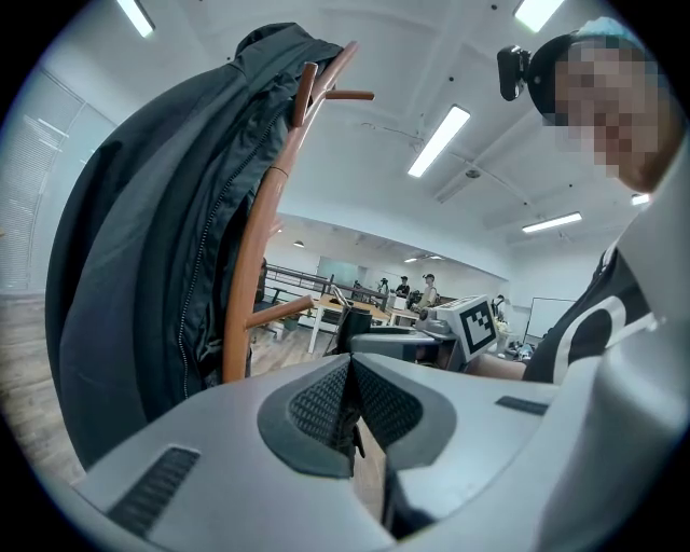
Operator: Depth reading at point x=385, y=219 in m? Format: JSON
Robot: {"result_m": 3.20}
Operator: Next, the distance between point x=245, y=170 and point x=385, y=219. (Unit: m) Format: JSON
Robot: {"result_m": 3.35}
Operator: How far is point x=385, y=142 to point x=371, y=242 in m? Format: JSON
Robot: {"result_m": 2.37}
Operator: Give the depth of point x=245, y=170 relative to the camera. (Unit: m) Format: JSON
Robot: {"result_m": 0.15}
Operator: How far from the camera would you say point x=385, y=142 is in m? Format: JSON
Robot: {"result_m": 2.25}
